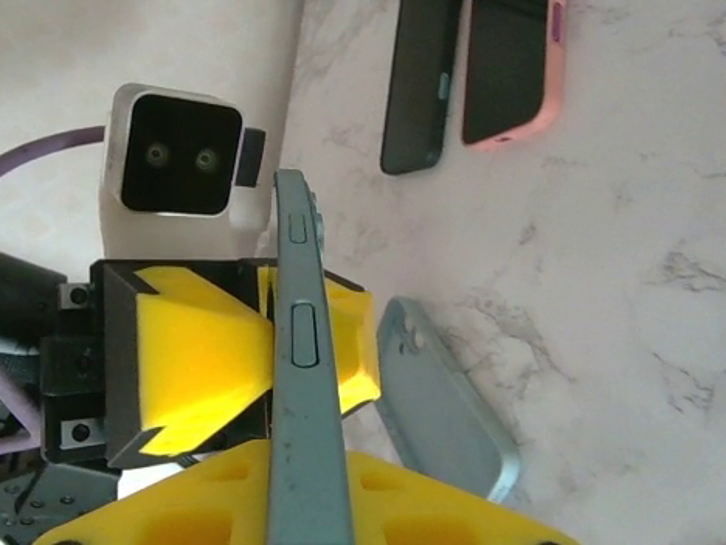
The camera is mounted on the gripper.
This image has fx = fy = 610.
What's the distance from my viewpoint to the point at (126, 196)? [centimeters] 19.8 cm
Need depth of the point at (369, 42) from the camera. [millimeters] 539 mm
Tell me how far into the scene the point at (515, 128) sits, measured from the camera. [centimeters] 32.3 cm
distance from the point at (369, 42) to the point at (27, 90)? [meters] 0.413 m
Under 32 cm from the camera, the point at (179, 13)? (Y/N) N
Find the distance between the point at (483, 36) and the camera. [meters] 0.361 m
